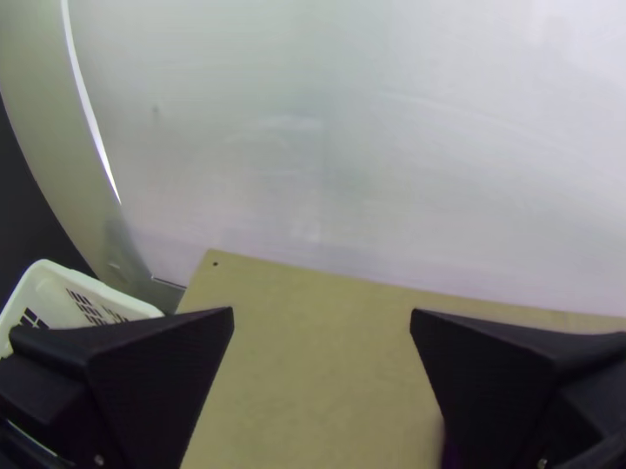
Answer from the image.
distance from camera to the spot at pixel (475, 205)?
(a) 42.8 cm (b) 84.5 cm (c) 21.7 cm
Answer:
a
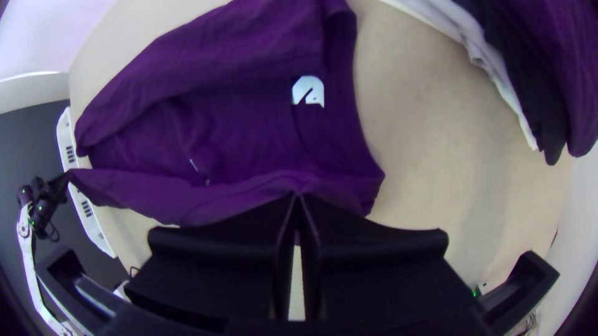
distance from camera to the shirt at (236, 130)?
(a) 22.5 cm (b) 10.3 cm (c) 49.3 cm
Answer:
a
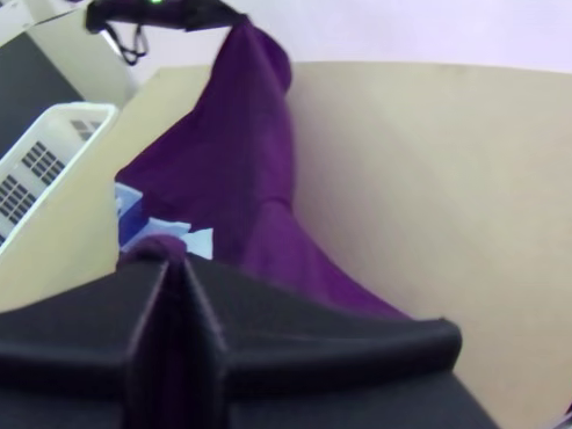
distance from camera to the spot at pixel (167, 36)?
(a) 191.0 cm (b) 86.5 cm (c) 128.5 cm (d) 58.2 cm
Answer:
b
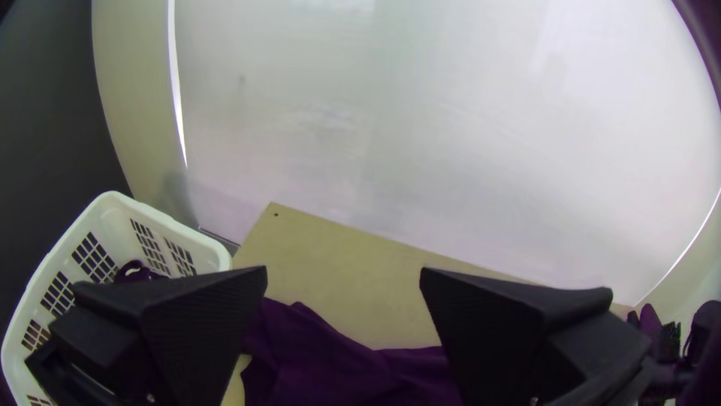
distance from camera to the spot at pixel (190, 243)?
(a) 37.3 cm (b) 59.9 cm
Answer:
a
